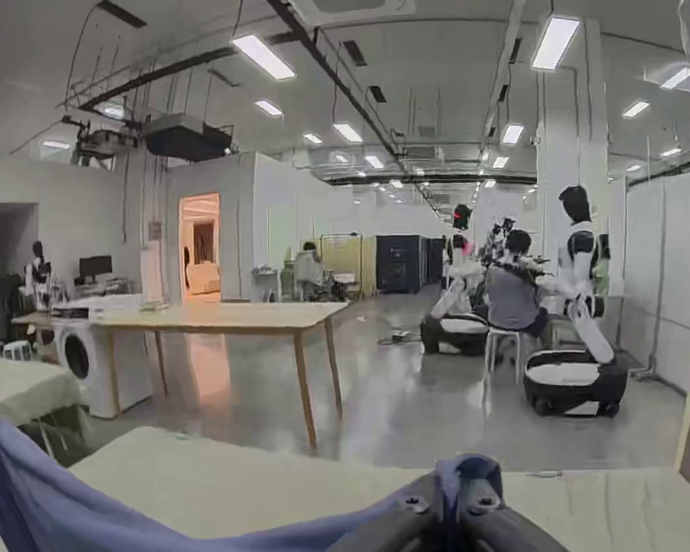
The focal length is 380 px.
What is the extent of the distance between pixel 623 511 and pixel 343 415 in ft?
6.818

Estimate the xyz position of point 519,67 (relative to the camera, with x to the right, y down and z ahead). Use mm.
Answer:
(2841, -3894, 5717)

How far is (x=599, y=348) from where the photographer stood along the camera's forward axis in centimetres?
204.0

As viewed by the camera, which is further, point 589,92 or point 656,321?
point 589,92

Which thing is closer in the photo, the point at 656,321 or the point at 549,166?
the point at 656,321

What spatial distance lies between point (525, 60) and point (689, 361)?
19.211 feet

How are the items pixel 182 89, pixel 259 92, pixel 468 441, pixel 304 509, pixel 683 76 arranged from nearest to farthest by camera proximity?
pixel 304 509 < pixel 468 441 < pixel 683 76 < pixel 182 89 < pixel 259 92

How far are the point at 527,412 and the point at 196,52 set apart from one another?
5.886m

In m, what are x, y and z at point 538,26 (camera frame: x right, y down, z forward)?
(2.847, -4.347, 4.926)

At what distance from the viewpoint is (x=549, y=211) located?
5.107m

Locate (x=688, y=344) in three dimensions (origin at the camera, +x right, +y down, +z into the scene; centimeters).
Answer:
(248.8, 45.8, 193.3)

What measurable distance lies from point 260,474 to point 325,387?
6.952 feet

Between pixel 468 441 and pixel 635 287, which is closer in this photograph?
pixel 468 441

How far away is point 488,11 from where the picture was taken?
15.906 ft

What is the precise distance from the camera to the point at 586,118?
4750mm

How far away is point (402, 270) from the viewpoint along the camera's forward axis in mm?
7870

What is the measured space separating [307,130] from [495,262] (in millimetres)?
6853

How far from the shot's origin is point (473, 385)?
9.335ft

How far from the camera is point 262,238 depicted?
24.683 feet

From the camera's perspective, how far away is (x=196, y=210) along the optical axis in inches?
314.06

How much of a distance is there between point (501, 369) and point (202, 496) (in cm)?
292.9

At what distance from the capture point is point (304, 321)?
2.071 m

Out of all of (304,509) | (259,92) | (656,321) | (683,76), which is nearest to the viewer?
(304,509)
